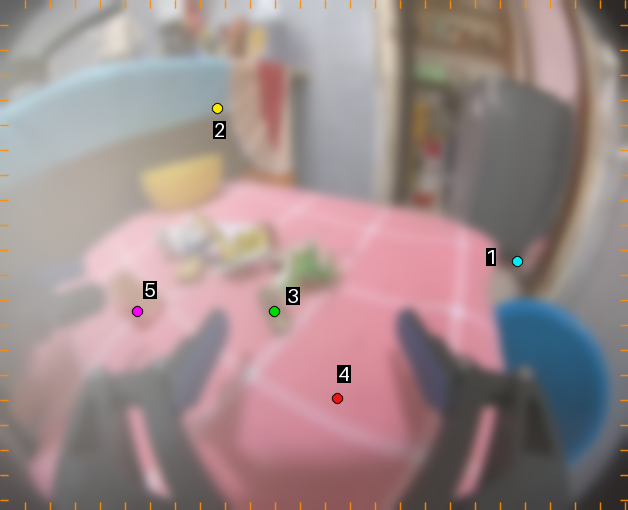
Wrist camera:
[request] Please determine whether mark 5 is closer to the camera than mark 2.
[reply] Yes.
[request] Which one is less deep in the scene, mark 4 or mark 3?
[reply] Mark 4.
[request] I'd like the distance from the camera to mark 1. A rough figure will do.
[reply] About 86 centimetres.
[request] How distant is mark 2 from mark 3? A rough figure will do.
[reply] About 41 centimetres.
